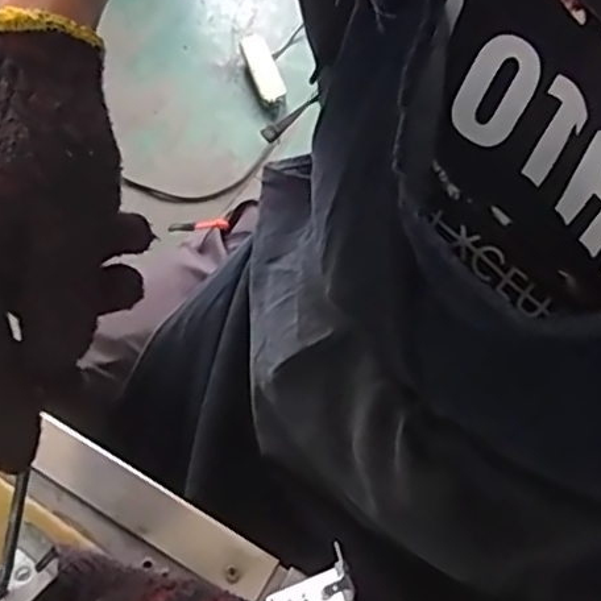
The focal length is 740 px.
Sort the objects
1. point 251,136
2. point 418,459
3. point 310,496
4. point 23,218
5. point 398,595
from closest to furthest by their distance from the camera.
point 23,218 → point 418,459 → point 398,595 → point 310,496 → point 251,136

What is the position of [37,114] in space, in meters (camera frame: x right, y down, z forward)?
(-0.092, -0.065, 0.251)

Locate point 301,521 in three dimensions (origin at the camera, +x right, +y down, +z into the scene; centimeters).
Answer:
(0.0, 12.9, 44.1)

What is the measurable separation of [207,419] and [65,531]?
0.14 meters

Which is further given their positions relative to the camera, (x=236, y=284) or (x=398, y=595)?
(x=236, y=284)

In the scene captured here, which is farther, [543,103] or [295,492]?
[295,492]

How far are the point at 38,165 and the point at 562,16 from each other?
0.17 m

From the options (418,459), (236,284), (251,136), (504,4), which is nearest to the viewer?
(504,4)

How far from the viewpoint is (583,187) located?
0.764ft

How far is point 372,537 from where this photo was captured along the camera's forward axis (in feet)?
1.41

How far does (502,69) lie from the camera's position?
9.32 inches

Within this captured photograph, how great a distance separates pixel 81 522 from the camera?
365 mm

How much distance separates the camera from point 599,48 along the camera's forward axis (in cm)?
20.0

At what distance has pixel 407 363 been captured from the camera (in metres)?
0.32

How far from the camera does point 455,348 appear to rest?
0.28m

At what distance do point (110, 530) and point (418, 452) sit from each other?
0.16 meters

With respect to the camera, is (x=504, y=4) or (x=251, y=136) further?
(x=251, y=136)

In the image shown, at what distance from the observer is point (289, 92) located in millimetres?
1467

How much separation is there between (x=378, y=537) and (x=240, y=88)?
1220 mm

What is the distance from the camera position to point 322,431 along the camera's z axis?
0.40m

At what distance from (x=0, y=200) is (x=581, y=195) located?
19.1 cm

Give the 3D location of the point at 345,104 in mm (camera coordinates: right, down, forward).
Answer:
(19, -80, 298)

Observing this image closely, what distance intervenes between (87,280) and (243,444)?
8.71 inches
